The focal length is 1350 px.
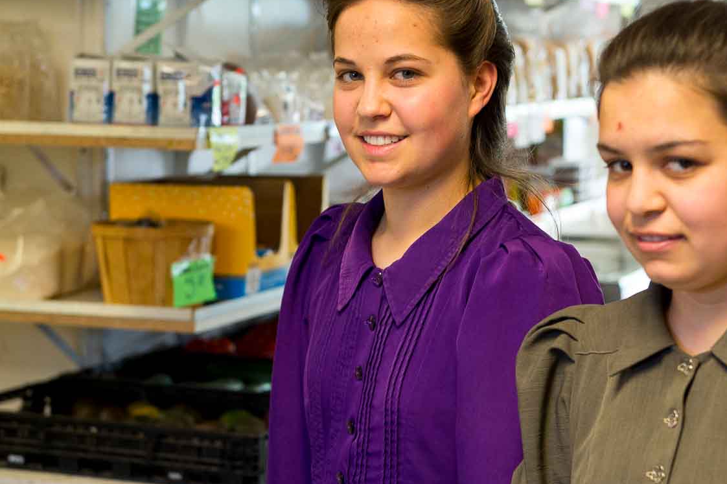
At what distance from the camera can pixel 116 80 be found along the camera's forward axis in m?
2.75

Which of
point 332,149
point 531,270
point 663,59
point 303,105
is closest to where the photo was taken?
point 663,59

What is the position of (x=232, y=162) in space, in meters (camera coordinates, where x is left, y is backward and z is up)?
(0.30, -3.13, 0.18)

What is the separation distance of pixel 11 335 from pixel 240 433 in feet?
3.19

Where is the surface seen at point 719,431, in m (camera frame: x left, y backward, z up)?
(-0.32, -1.19, -0.17)

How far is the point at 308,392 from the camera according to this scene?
1.72 metres

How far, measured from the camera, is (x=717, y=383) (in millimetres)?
1211

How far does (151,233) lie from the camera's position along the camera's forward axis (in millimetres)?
2717

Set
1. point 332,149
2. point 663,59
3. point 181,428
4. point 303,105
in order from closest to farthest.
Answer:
point 663,59, point 181,428, point 303,105, point 332,149

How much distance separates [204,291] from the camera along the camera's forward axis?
2774mm

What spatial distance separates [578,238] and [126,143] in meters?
3.05

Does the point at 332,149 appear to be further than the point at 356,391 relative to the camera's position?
Yes

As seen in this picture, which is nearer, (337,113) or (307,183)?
(337,113)

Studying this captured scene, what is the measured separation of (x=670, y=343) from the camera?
4.17 ft

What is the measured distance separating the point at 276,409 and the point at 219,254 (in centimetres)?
115

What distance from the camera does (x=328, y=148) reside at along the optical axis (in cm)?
391

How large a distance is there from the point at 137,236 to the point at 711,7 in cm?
168

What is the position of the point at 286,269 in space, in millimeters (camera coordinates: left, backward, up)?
(176, -3088, -64)

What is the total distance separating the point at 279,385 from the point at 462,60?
504 millimetres

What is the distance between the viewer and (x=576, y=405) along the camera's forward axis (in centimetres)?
133

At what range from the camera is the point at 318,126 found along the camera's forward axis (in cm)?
312

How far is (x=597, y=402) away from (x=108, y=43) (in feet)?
6.74
